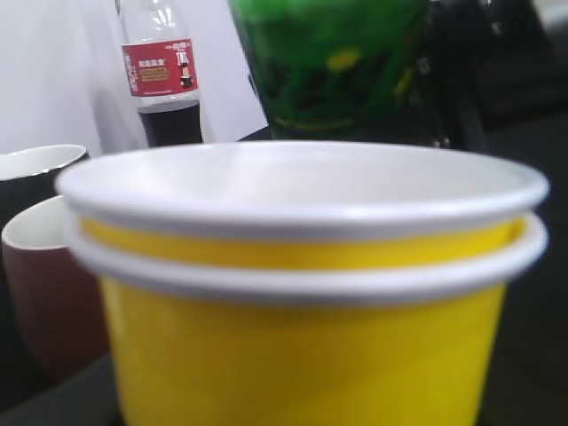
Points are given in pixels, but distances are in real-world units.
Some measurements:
Measured point to point, point x=67, y=302 and point x=100, y=68 are 276 mm apart.
The vector from point x=89, y=58 to point x=175, y=81 has a length of 97 mm.
Relative to the camera, point x=175, y=81 sits at a depth of 341 mm.
In the real scene, point x=8, y=130 and point x=28, y=47 are separated by 66 mm, point to point.
In this image, the depth of point x=100, y=68 is roughly 389 mm.
The depth of point x=113, y=131 is 409 mm.
Of point x=8, y=130 and point x=67, y=302, the one in front from the camera's view is point x=67, y=302.
